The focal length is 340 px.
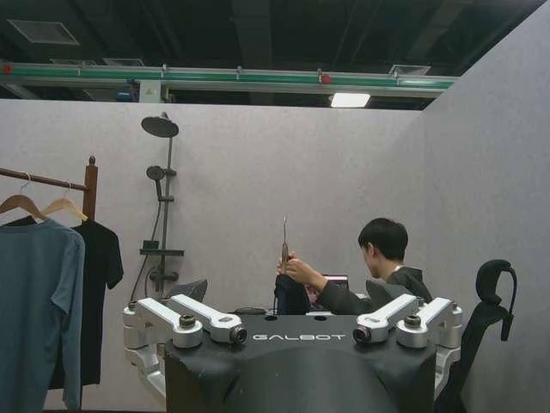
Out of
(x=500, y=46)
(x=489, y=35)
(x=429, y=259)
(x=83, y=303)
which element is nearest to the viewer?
(x=83, y=303)

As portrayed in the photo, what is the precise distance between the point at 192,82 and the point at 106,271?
11.190ft

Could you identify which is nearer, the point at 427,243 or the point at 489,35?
the point at 427,243

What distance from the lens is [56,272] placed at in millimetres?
1212

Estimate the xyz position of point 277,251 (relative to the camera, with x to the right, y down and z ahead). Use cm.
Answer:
(3.8, 30.6, 235.6)

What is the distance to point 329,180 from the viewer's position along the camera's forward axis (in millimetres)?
2436

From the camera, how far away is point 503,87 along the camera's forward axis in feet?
5.35

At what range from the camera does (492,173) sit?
5.538 ft

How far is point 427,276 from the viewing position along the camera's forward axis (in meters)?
2.31

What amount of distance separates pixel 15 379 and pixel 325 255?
177.5 cm

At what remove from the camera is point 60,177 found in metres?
2.40

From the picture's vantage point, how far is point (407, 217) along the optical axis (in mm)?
2410

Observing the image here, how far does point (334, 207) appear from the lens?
241.2 cm

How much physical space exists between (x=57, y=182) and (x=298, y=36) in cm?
442.7

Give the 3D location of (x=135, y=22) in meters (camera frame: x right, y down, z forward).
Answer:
(-1.794, -2.431, 4.396)

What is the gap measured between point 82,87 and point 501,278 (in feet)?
16.45

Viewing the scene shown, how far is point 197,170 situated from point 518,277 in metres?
1.98

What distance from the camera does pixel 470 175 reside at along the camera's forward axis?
188.1 centimetres

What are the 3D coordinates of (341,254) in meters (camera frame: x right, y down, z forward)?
(0.492, 0.328, 2.374)

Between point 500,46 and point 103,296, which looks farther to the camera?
point 500,46

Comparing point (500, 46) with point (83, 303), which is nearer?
point (83, 303)

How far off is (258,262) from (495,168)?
1.51m

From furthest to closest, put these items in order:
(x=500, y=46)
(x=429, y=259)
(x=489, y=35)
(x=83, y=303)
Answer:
(x=489, y=35) → (x=429, y=259) → (x=500, y=46) → (x=83, y=303)
